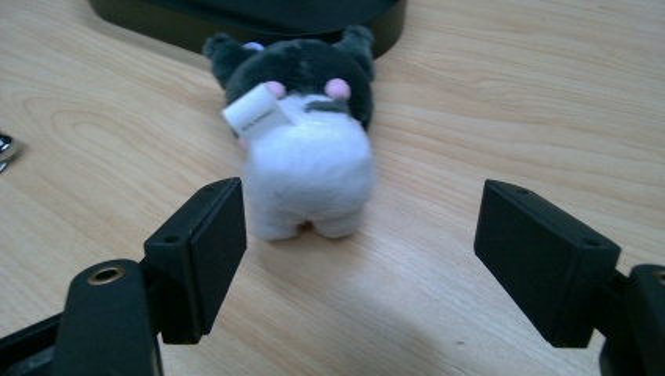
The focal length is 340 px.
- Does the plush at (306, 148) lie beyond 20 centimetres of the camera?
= no
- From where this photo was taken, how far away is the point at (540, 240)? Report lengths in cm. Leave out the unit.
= 7.5
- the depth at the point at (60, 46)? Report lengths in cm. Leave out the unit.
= 25.9
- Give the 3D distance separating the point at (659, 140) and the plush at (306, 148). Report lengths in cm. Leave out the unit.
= 19.5
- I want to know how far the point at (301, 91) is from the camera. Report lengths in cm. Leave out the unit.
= 14.1
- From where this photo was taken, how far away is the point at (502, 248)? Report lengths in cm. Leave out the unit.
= 8.8
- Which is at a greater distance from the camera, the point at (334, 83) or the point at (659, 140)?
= point at (659, 140)
